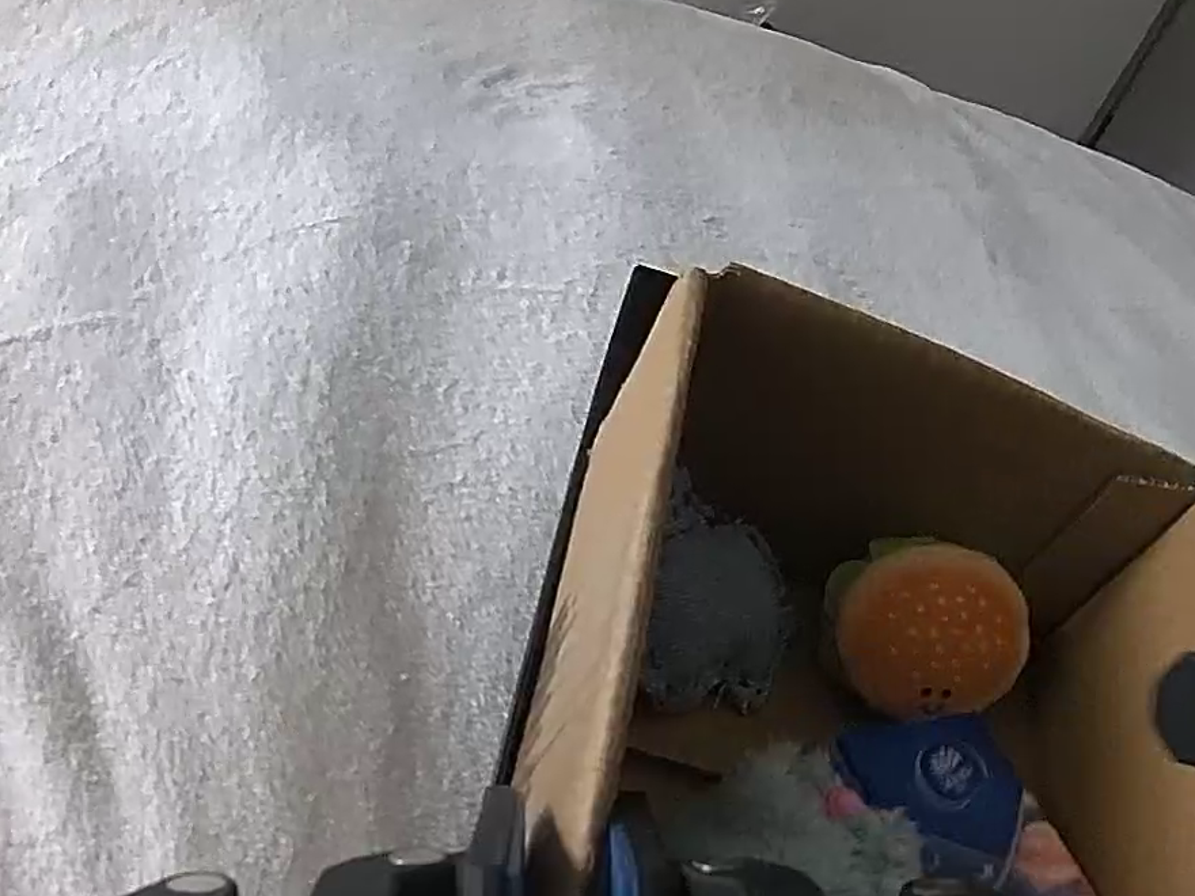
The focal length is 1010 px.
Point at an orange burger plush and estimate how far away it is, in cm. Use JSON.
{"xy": [929, 629], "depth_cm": 23.3}
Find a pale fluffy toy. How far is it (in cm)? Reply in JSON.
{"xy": [793, 805], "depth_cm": 16.8}
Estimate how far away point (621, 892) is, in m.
0.103
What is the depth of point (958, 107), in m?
0.559
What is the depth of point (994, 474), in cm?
21.5
